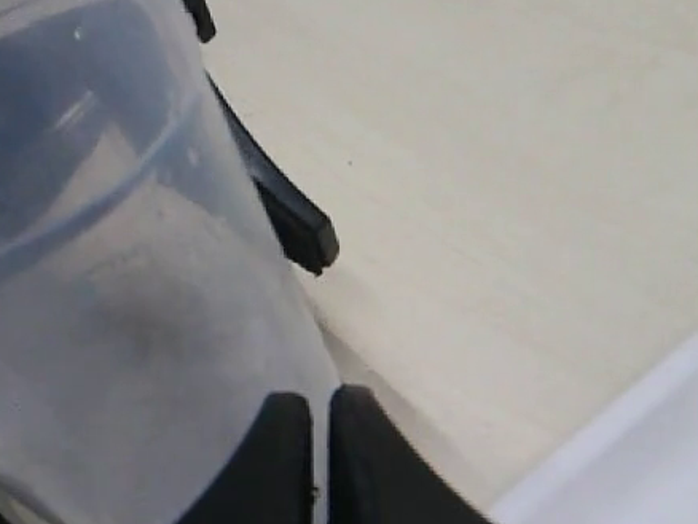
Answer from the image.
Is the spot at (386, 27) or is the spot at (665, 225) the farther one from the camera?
spot at (386, 27)
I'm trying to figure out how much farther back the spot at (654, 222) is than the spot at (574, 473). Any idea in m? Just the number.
0.054
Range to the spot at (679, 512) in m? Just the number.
0.179
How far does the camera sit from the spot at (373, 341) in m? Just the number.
0.232
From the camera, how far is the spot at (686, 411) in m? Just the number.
0.190
